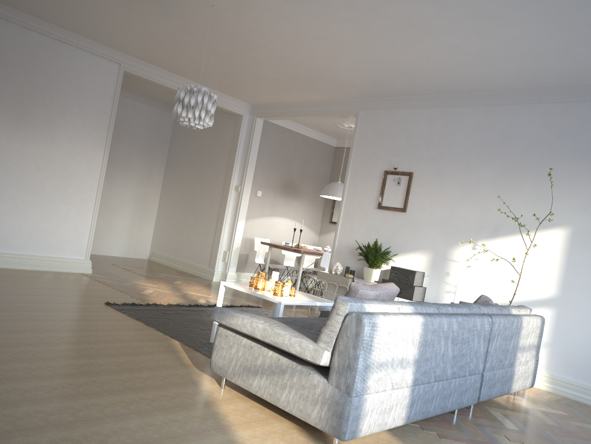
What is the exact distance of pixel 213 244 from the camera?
26.5ft

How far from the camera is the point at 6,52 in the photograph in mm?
5537

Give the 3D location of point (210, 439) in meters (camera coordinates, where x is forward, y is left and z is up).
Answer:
(2.37, 0.39, -0.97)

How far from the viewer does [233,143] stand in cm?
802

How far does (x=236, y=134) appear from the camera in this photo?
7997 mm

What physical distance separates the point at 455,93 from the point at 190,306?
12.0ft

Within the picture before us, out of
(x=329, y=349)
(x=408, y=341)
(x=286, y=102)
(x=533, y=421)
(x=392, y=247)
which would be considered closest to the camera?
(x=329, y=349)

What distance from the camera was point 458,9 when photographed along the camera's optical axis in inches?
145

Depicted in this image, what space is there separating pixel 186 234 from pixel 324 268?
8.44ft

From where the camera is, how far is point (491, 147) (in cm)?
530

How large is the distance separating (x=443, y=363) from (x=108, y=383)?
192 cm

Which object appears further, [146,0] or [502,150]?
[502,150]

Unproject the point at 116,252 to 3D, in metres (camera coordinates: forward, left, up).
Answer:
(8.86, 3.10, -0.39)

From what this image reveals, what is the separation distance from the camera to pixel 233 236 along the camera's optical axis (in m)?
7.95

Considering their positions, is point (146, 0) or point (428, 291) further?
point (428, 291)

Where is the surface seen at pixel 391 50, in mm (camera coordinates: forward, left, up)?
(4660, -875, 1637)

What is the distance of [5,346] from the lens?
3.14 metres

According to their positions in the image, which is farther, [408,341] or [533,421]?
[533,421]

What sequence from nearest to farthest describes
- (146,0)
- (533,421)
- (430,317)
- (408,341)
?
(408,341), (430,317), (533,421), (146,0)

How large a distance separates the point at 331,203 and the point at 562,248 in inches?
202

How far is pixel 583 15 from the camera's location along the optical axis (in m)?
3.44

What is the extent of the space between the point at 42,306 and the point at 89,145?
262cm

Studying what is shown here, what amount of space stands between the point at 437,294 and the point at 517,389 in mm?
1660
